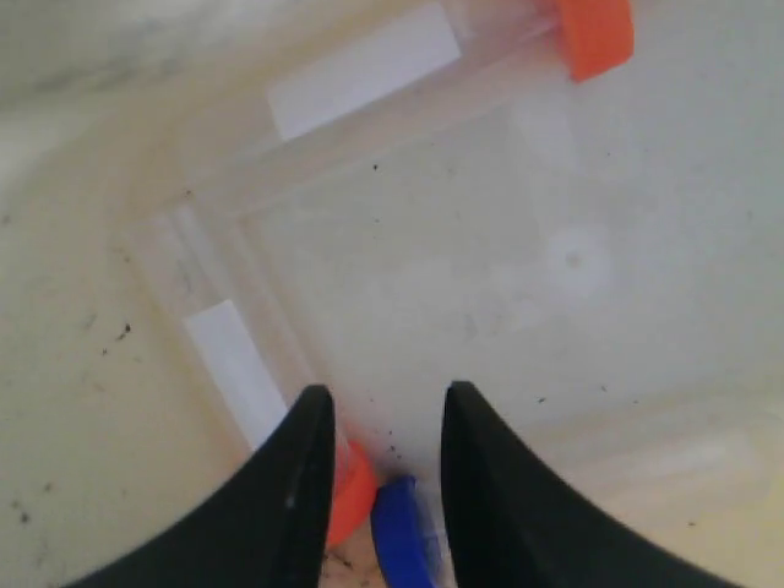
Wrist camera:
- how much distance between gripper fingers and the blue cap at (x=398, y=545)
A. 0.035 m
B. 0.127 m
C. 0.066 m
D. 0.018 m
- C
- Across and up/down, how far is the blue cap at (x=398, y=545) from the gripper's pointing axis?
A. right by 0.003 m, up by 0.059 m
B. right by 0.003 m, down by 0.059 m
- B
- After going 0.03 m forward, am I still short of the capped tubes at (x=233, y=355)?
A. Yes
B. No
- A
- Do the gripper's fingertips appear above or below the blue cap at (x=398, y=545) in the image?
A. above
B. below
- A
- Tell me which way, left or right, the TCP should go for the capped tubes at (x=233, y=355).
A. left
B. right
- A
